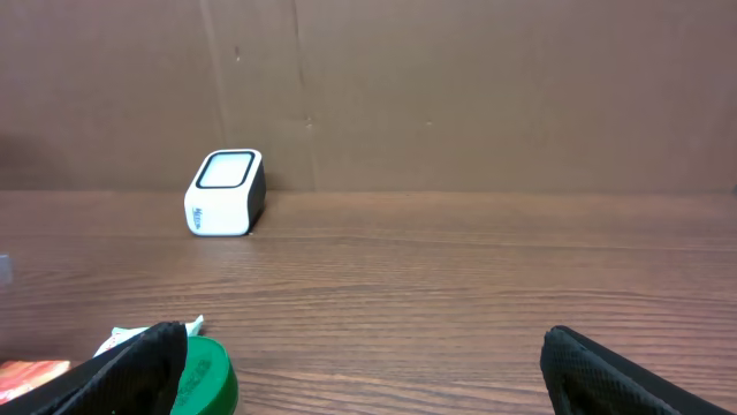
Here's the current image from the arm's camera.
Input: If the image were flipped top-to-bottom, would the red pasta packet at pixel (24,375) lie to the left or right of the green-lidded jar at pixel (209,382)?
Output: left
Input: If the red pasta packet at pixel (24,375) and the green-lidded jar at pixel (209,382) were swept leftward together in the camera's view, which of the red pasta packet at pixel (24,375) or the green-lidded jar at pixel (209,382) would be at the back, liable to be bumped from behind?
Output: the green-lidded jar
